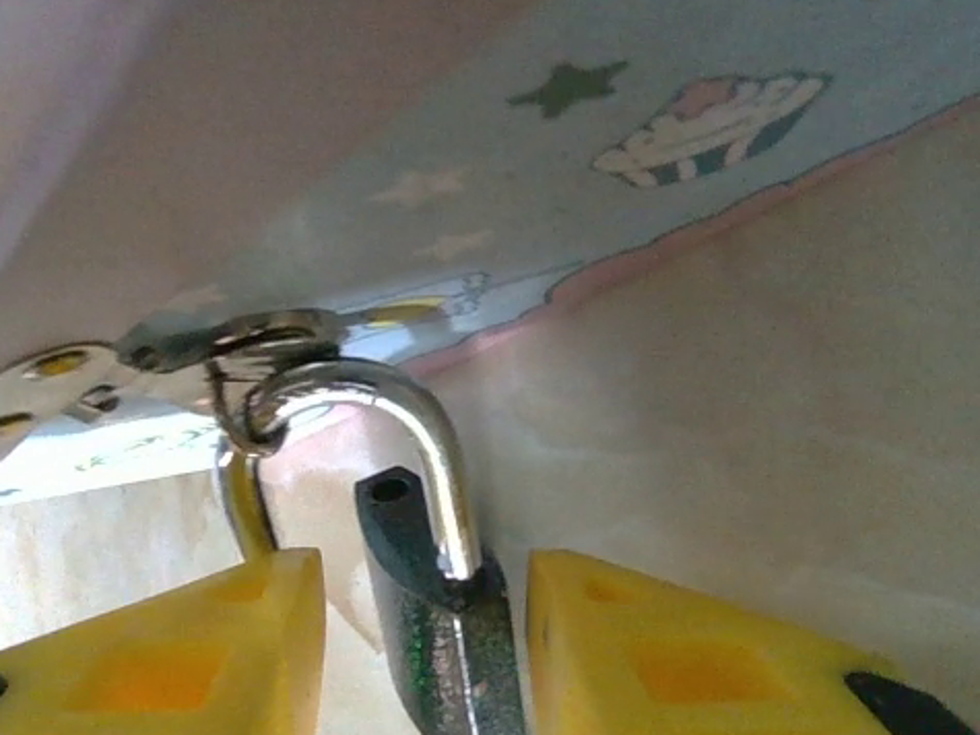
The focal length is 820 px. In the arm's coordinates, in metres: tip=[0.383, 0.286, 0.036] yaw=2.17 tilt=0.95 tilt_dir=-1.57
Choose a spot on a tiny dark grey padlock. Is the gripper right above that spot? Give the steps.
Tiny dark grey padlock: pixel (450, 667)
Spot straight below the gripper: (457, 580)
Error right in the image: about -0.003 m
Error up in the image: about -0.011 m
Image right, in the arm's axes = (cos(yaw), sin(yaw)) = (cos(2.17), sin(2.17)) = (-0.564, 0.826)
Image up, in the arm's axes = (-sin(yaw), cos(yaw)) = (-0.826, -0.564)
Move = error right * image right + error up * image up = -0.003 * (-0.564, 0.826) + (-0.011) * (-0.826, -0.564) = (0.011, 0.004) m
Goal = tip + move = (0.383, 0.286) + (0.011, 0.004) = (0.394, 0.290) m
Length of the move = sqrt(0.011^2 + 0.004^2) = 0.012 m
Lined up (within 0.02 m)? 0.012 < 0.02, so yes
